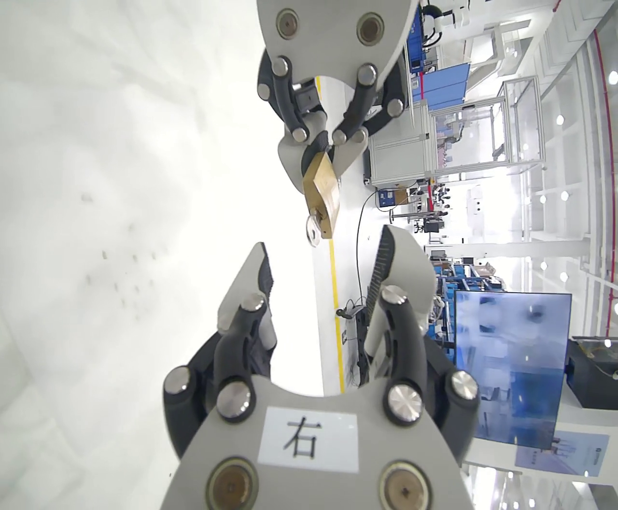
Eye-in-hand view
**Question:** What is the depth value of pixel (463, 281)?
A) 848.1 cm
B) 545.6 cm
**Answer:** B

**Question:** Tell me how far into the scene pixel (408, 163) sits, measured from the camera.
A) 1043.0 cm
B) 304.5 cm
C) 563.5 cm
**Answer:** B

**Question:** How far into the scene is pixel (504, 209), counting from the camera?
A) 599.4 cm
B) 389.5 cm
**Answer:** A

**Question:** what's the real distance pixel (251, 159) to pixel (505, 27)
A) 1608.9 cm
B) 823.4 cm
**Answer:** B

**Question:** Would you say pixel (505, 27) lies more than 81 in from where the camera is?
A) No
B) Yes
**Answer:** B

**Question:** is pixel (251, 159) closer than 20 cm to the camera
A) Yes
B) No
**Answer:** B

